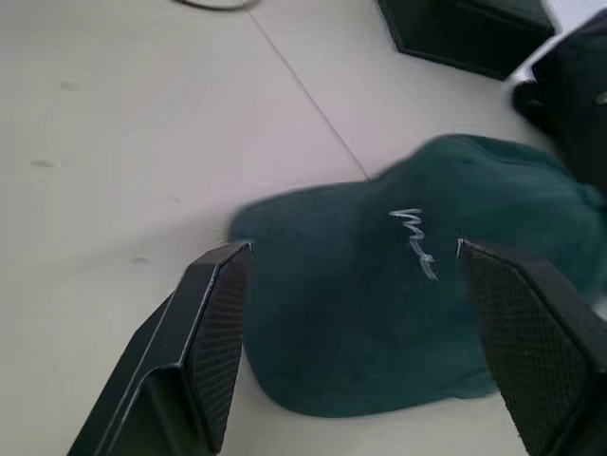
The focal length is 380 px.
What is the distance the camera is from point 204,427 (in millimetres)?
65

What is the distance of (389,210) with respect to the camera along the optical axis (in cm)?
23.5

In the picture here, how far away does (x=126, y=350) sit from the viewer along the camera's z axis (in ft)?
0.200

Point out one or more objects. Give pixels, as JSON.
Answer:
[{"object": "cap", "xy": [398, 286]}]

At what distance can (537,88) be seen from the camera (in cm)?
45.8

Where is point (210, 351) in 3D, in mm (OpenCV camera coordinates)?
(-16, 22, 68)

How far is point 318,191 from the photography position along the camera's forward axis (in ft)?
0.913

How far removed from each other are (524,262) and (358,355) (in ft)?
0.485

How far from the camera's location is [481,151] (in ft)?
0.750

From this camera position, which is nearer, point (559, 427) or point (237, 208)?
point (559, 427)

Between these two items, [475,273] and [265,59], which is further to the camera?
[265,59]

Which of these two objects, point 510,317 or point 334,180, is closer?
point 510,317

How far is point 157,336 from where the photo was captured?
2.45 inches

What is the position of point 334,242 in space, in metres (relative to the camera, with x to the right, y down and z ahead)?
(0.023, 0.009, 0.238)

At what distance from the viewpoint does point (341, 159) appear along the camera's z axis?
0.342m

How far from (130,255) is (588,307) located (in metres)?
0.213

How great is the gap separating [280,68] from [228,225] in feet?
0.641
